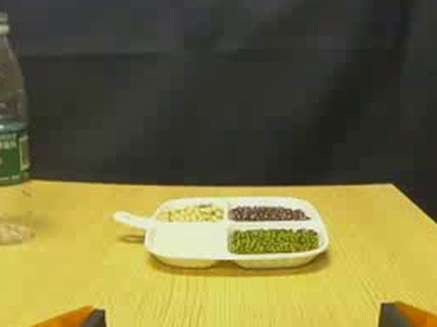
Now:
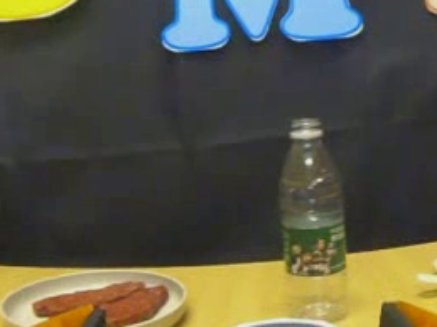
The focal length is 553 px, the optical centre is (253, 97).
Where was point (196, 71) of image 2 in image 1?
out of view
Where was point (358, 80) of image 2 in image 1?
[187, 2]
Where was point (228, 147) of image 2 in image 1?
[40, 59]
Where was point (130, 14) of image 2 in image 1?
out of view
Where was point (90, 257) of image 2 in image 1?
out of view
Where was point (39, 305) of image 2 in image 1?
out of view
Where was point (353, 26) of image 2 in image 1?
out of view
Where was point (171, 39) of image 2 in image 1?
out of view
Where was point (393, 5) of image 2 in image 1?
out of view
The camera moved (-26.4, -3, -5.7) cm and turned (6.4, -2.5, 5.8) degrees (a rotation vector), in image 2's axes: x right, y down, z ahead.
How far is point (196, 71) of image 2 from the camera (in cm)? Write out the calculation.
Match in image 1: out of view, so can't triangulate
Depth by eye ~ 90.5 cm
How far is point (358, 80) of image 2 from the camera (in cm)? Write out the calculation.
Match in image 1: (187, 2)
Lens distortion: too large to triangulate
Depth by eye ~ 92.1 cm
